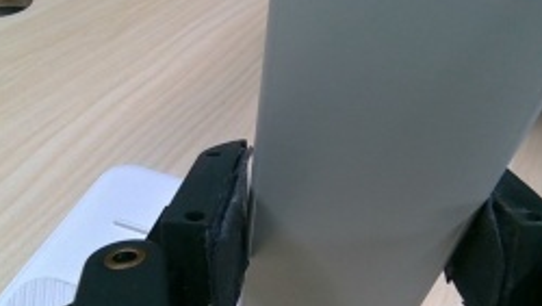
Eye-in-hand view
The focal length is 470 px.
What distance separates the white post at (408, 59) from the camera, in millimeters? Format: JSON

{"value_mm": 65}

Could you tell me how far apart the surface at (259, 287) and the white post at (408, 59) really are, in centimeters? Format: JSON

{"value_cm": 6.5}

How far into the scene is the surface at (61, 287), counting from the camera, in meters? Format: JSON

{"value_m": 0.223}

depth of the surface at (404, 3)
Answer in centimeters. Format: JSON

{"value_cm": 6.1}

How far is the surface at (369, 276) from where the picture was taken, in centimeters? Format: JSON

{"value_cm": 9.4}

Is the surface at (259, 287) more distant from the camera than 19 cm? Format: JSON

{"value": false}

